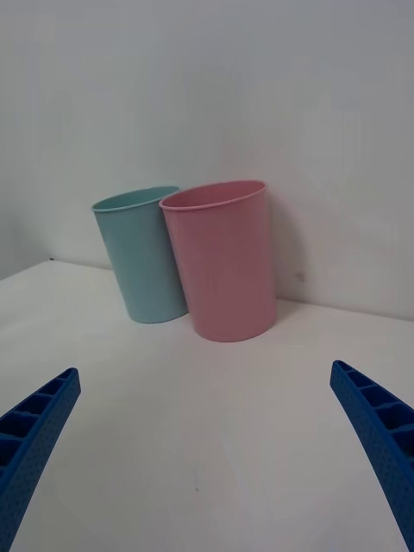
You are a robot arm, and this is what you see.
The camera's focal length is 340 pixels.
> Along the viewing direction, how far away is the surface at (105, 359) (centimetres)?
55 cm or so.
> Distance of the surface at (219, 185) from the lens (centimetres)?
Depth: 58 cm.
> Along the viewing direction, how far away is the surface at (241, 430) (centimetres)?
Roughly 38 cm from the viewpoint.
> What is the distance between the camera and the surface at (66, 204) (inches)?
Roughly 37 in from the viewpoint.
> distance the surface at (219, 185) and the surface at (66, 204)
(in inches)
Close to 22 in.
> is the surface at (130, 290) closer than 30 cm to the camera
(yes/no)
no
